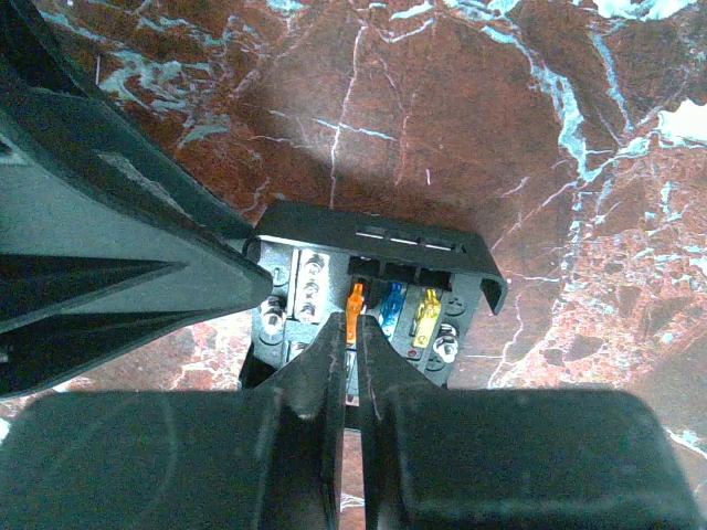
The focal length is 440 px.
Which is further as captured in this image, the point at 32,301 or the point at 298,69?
the point at 298,69

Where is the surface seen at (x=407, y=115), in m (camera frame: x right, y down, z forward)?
(0.017, -0.052, 0.147)

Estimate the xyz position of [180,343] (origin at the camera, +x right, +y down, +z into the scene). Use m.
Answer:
(-0.083, 0.036, 0.204)

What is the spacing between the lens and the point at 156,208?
3.86 inches

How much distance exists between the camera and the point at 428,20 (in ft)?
0.433

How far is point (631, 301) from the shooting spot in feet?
0.589

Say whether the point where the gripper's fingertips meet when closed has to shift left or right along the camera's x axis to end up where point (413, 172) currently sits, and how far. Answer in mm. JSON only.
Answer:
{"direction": "right", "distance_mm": 26}

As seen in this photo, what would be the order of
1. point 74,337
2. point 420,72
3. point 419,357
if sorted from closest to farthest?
point 74,337, point 420,72, point 419,357

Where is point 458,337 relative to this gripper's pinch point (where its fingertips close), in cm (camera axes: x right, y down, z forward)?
(4.5, 0.8, 1.6)

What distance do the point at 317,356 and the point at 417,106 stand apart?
0.296 feet

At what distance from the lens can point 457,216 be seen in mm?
164

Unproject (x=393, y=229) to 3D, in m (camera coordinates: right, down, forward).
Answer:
(0.013, -0.014, 0.155)

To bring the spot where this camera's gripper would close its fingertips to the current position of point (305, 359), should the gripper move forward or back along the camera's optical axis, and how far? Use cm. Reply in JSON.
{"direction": "back", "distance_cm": 4.9}

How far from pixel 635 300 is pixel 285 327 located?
0.473 feet

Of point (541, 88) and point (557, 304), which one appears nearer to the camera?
point (541, 88)

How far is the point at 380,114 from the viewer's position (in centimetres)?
14.7

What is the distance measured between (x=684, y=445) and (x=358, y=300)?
0.201m

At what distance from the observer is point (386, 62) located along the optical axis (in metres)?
0.139

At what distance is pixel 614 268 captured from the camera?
0.565 ft

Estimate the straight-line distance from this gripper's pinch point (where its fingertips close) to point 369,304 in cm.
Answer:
1.3

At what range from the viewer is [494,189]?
0.158 meters

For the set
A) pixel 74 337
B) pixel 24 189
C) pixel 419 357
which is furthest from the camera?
pixel 419 357

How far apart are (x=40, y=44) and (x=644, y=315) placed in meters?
0.223

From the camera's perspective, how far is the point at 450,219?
0.165 m

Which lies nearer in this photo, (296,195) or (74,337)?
(74,337)

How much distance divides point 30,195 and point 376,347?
76 millimetres

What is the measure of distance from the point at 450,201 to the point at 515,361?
8.6cm
